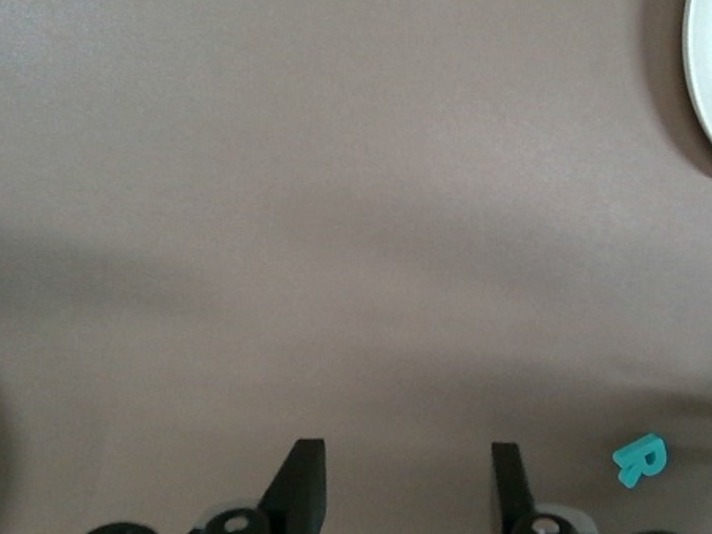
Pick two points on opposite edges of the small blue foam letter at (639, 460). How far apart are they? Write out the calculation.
Physical size ≈ 3.4 cm
Endpoints: (620, 470), (665, 448)
Size in the image = √((665 − 620)² + (470 − 448)²) = 50 px
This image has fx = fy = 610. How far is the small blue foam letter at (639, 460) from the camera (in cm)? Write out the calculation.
Depth = focal length × physical size / size in the image = 610 × 3.4 / 50 = 41.5 cm
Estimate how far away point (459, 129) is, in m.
0.326
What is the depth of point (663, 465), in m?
0.404
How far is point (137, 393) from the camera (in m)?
0.308
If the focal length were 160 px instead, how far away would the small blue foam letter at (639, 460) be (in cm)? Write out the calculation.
Depth = focal length × physical size / size in the image = 160 × 3.4 / 50 = 10.9 cm
